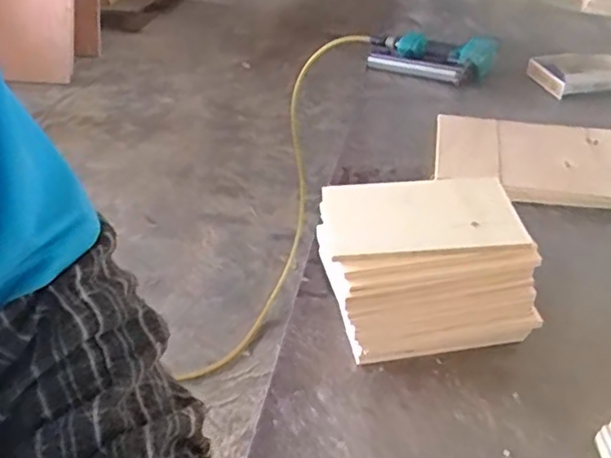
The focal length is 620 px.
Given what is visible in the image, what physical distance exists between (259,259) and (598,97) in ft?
3.662

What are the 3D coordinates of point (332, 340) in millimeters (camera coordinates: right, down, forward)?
(29, 122, 677)

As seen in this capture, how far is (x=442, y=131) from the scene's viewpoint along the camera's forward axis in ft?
3.387

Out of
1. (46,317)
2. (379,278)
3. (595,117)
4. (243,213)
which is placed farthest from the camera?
(243,213)

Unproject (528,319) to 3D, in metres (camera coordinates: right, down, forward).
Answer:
(0.224, 0.091, 0.622)

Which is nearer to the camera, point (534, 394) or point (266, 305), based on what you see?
point (534, 394)

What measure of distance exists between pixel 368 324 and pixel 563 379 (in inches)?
8.56

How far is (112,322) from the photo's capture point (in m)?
0.320

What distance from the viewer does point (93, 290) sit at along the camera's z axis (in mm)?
317

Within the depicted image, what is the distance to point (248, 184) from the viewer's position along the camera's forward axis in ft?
7.544

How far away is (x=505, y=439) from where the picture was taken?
0.577m

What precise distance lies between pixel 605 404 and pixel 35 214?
54.4cm

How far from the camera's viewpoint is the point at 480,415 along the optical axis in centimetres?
59.8

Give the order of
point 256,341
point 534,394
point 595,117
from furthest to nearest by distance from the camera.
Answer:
point 256,341, point 595,117, point 534,394

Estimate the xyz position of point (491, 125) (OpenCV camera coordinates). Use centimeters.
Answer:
(30.8, -17.2, 102.3)

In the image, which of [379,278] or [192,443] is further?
[379,278]

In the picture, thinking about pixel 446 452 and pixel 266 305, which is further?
pixel 266 305

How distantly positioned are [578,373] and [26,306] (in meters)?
0.535

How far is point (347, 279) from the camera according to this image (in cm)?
54.8

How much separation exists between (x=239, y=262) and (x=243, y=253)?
0.036 m

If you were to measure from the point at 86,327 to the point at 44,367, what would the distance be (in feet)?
0.088

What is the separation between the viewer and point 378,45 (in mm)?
1292

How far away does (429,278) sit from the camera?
56.2 centimetres
